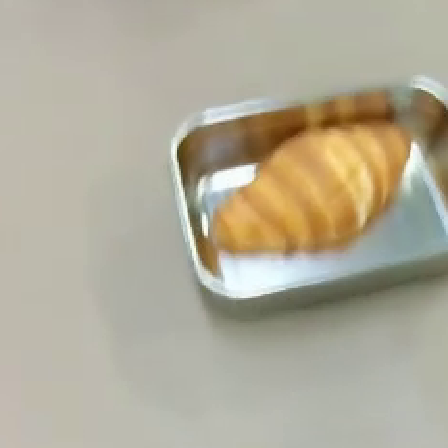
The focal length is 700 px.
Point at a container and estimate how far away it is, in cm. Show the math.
Position in the image: (445, 210)
Edge pixels: (317, 99), (356, 291)
Size in the image = sqrt((356 - 317)**2 + (291 - 99)**2) = 196 px
Real size ~ 12.5 cm
Depth = focal length * real size / size in the image = 700 * 12.5 / 196 = 44.6 cm
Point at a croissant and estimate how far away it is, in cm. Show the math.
Position in the image: (329, 179)
Edge pixels: (225, 200), (399, 180)
Size in the image = sqrt((399 - 225)**2 + (200 - 180)**2) = 175 px
Real size ~ 11.2 cm
Depth = focal length * real size / size in the image = 700 * 11.2 / 175 = 44.8 cm
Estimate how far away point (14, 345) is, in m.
0.410
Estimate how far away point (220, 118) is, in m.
0.419
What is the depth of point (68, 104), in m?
0.492
